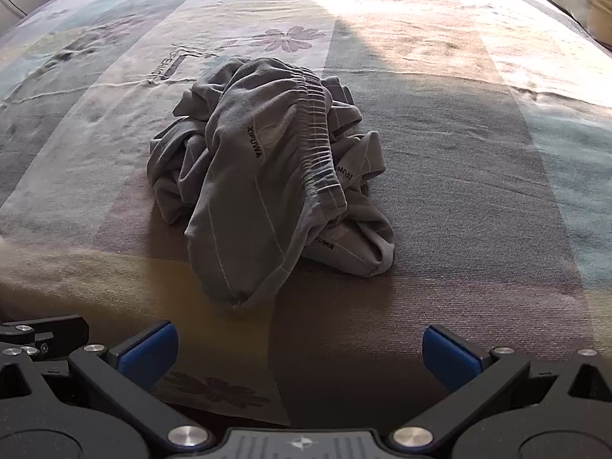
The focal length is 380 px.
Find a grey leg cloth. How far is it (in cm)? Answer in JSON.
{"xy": [264, 157], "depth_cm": 22.0}
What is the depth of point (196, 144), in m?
0.257
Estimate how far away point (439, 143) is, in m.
0.343
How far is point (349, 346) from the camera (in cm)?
23.4
